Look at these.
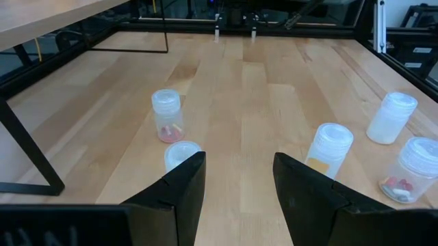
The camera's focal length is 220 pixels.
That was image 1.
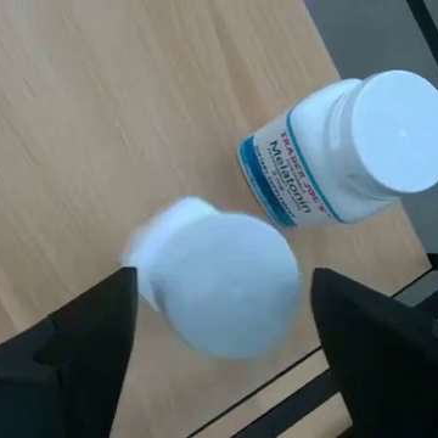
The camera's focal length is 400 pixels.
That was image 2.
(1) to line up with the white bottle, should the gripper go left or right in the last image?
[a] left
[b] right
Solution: [b]
